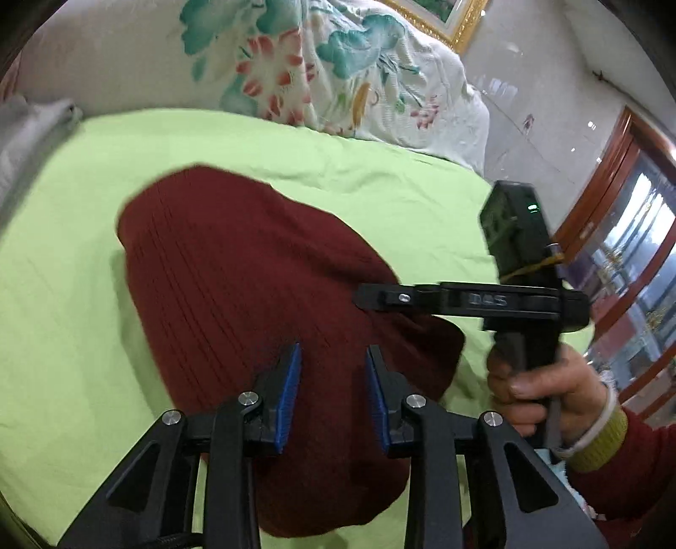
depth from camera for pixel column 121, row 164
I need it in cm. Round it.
24 cm.
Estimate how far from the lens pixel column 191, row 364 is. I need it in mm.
113 mm.
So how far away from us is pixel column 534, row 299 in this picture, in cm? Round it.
12 cm.
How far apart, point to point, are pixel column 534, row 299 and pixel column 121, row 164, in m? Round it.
0.46 m.
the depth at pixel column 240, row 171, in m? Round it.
0.34 m.
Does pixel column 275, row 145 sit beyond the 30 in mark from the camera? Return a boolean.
False
